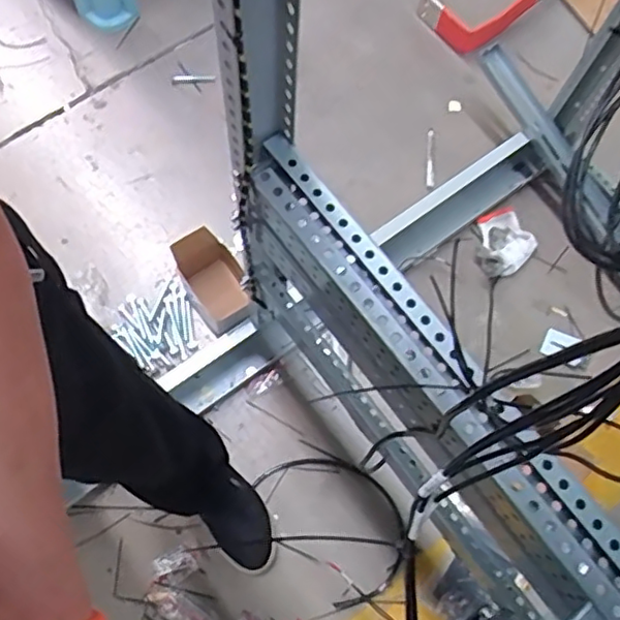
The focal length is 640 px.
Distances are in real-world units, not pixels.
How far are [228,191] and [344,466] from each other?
0.574m

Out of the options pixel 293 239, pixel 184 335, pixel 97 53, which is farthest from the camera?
pixel 97 53

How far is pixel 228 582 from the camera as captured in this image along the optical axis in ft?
3.456

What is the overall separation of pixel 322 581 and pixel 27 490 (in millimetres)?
875

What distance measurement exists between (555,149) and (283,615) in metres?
0.961

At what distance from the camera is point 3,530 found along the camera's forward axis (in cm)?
27.2

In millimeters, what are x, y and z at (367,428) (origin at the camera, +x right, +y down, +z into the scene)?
(75, 155, 840)

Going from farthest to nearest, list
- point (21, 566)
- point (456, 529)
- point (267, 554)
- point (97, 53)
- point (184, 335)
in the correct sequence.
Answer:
point (97, 53) > point (184, 335) > point (267, 554) > point (456, 529) > point (21, 566)

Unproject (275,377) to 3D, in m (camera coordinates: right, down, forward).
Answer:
(-0.062, 0.121, 1.151)

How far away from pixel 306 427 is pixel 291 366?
0.111 m

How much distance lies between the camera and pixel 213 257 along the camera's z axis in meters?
1.166

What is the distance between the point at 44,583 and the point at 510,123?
120.1cm

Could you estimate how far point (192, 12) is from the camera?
1410 mm

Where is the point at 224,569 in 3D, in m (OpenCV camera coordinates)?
(-0.141, 0.428, 1.059)

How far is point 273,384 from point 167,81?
2.268ft

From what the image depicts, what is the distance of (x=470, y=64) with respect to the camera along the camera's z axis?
4.364ft

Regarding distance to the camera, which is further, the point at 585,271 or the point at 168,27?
the point at 168,27

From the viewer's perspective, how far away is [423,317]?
580 mm

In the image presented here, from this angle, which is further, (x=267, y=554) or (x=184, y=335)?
(x=184, y=335)

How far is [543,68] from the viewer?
1.378 m

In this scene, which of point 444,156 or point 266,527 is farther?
point 444,156

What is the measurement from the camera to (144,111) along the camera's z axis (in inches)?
52.77

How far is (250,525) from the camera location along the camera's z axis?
3.413 feet
